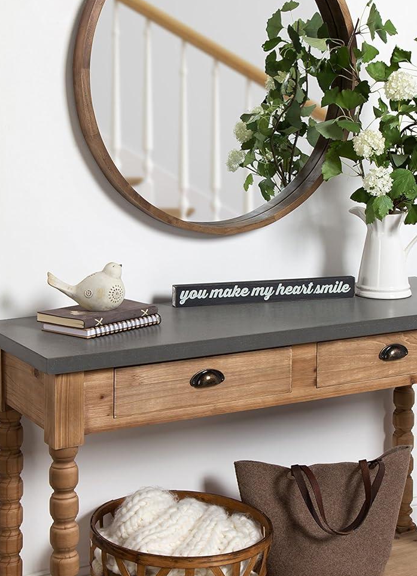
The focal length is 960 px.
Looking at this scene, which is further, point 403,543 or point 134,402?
point 403,543

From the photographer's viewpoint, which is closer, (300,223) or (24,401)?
(24,401)

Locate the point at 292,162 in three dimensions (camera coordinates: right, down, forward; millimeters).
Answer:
(222, -332, 2553)

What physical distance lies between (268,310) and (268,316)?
0.20 ft

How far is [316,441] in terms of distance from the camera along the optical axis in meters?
2.72

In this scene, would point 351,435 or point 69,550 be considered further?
point 351,435

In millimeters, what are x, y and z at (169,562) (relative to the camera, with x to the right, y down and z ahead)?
(-85, 590, 2060)

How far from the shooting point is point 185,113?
2393mm

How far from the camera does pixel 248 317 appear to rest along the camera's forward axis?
2226 mm

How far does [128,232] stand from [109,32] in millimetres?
475

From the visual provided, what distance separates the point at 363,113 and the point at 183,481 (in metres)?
1.12

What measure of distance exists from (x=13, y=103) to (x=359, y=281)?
967 mm

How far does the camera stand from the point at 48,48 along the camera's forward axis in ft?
7.33

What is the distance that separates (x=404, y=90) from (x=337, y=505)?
104 centimetres

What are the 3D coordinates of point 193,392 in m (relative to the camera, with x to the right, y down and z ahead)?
(-0.03, 0.22, 2.03)

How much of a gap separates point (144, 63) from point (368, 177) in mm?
609

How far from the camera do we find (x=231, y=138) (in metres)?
2.46

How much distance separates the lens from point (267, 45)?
2.48 metres

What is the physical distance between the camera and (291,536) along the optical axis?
7.86ft

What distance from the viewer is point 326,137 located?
94.7 inches

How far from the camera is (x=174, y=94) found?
7.79ft
